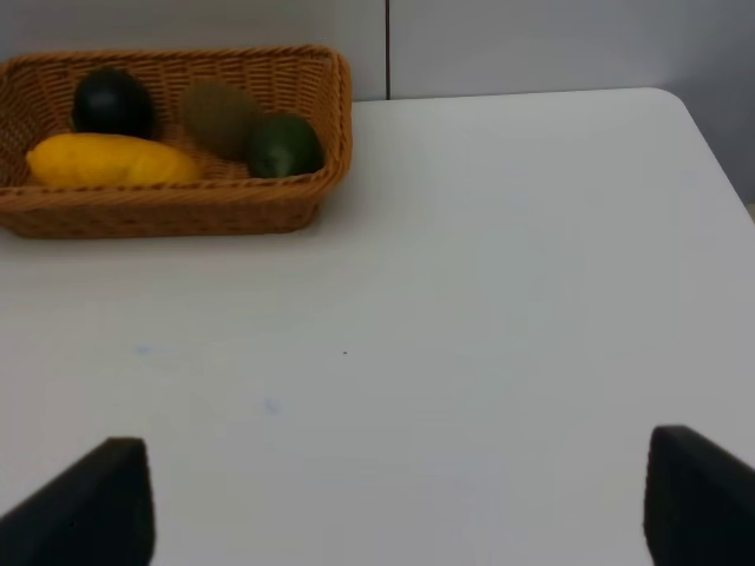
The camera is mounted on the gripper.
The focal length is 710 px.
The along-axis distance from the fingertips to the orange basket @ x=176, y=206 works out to 14 inches.
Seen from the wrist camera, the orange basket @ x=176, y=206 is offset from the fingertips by 5 inches to the left.
